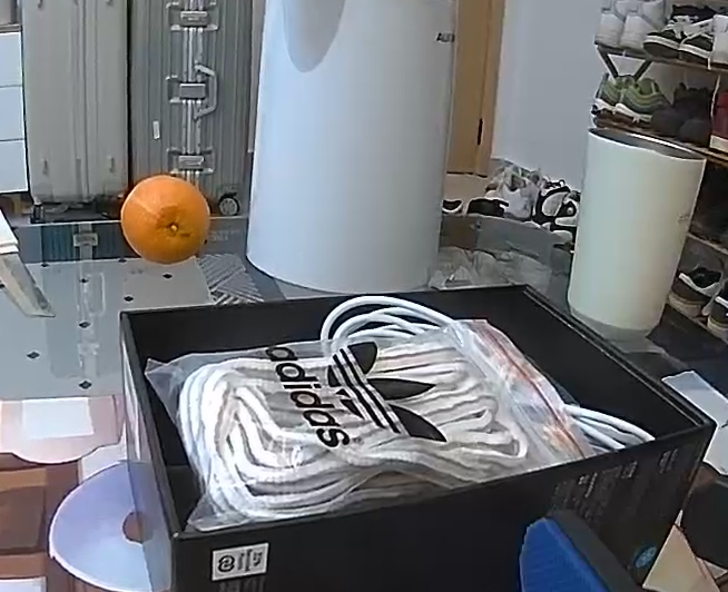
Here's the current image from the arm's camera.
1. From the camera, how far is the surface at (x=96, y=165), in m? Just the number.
1.83
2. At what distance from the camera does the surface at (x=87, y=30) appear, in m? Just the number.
1.66
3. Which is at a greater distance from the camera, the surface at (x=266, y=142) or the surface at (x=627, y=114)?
surface at (x=627, y=114)
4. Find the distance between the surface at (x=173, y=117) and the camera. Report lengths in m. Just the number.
1.85
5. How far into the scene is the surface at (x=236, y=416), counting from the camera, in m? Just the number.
0.17
